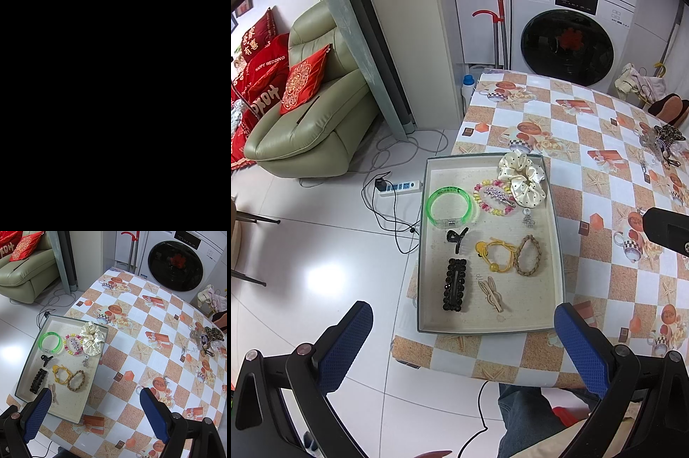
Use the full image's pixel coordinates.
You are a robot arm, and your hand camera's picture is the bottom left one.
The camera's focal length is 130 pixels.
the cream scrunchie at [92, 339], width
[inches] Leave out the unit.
2.6
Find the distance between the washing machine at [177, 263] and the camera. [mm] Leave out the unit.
631
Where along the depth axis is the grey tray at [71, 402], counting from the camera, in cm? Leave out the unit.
33.9
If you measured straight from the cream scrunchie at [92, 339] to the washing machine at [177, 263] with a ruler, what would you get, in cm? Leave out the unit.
97.2
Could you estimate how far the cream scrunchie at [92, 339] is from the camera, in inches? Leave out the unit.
14.9
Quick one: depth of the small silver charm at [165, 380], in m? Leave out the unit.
0.353
